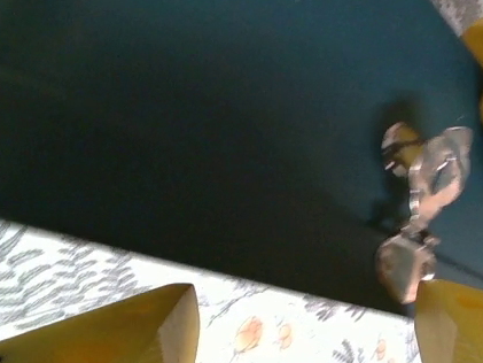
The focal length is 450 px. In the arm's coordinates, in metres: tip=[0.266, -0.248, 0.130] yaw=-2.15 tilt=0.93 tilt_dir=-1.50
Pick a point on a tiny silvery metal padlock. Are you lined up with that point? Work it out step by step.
Tiny silvery metal padlock: pixel (423, 188)
Where the gripper would land if lowered straight down: (307, 301)
Gap right in the image ≈ 0.019 m
Gap up in the image ≈ 0.022 m
Image right, in the arm's axes = (cos(yaw), sin(yaw)) = (cos(-2.15), sin(-2.15)) = (-0.547, -0.837)
Image up, in the arm's axes = (-sin(yaw), cos(yaw)) = (0.837, -0.547)
Move = gap right * image right + gap up * image up = 0.019 * (-0.547, -0.837) + 0.022 * (0.837, -0.547) = (0.008, -0.028) m
Goal = tip + move = (0.266, -0.248) + (0.008, -0.028) = (0.274, -0.276) m
Length of the move = sqrt(0.008^2 + (-0.028)^2) = 0.029 m
Lined up (within 0.02 m)? 0.029 >= 0.02, so no
